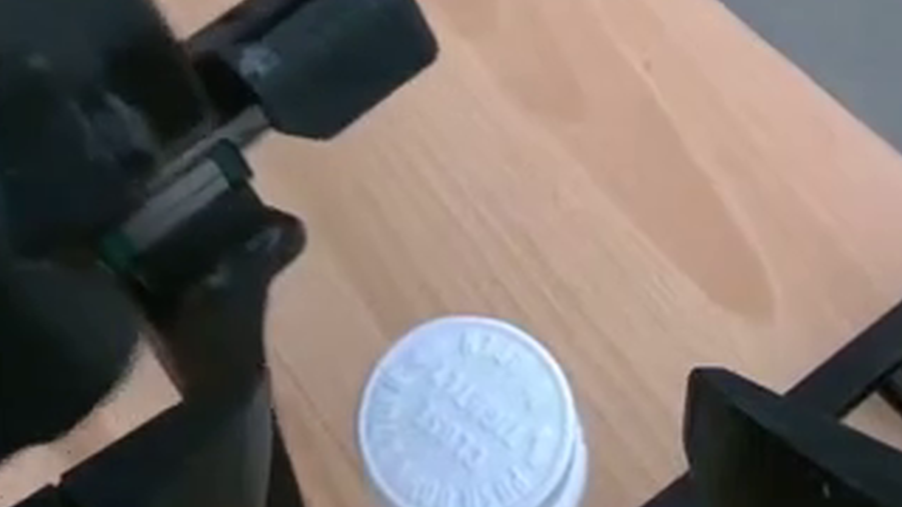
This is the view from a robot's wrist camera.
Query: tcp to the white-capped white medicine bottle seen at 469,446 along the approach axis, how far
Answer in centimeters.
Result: 5.9 cm.
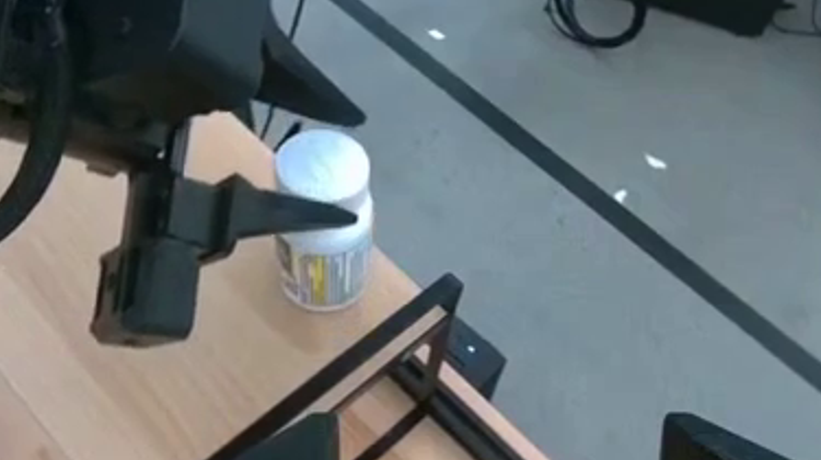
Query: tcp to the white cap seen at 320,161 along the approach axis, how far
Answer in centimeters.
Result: 23.6 cm.
